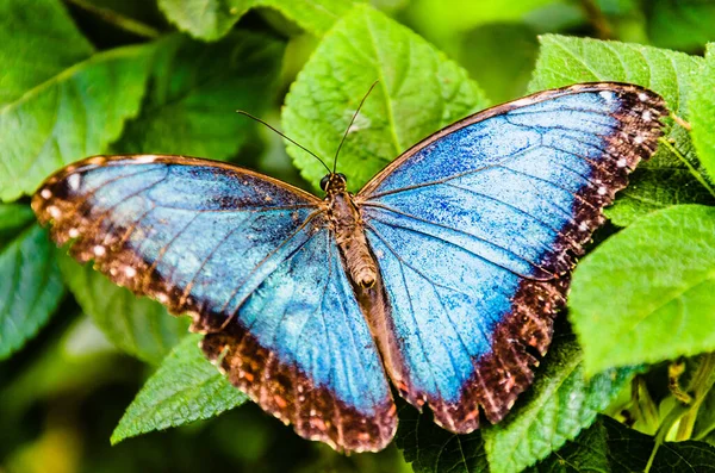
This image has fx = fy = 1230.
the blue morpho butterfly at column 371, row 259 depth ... 24.3 cm
